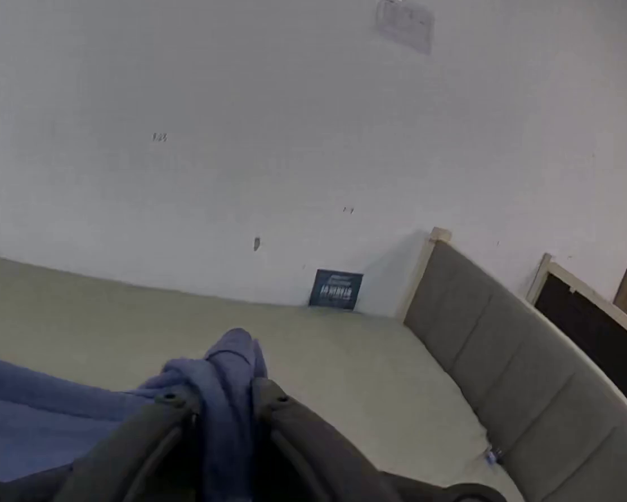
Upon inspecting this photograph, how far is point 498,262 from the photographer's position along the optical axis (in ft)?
4.304

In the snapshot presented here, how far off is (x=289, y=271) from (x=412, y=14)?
94.4 centimetres

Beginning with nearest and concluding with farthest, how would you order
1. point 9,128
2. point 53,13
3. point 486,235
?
point 53,13, point 9,128, point 486,235

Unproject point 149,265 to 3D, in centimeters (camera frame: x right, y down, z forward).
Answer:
(-51.4, 4.8, 91.6)

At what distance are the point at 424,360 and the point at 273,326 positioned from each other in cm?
45.7

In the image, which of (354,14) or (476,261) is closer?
(354,14)

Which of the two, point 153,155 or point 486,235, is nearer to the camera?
point 153,155

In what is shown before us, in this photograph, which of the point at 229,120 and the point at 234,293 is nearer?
the point at 229,120

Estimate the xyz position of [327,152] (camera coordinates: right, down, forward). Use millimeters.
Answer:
(50, -290, 935)

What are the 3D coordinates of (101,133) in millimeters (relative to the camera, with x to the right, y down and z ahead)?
(-589, -343, 729)

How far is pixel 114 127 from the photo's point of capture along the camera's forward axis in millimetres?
736

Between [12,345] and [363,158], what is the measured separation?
1.083m

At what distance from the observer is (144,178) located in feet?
2.675

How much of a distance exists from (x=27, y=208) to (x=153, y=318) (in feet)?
1.883

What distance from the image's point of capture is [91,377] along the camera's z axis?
0.513 m

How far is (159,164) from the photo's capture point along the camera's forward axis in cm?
81.4

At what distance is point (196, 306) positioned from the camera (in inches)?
35.05

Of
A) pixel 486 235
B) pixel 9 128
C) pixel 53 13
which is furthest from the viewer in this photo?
pixel 486 235

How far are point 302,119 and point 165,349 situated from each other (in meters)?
0.723

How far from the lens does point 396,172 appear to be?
1.016m

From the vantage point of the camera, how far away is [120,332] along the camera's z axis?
0.670m

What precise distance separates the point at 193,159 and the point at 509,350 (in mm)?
970

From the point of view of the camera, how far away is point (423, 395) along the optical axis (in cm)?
74.3
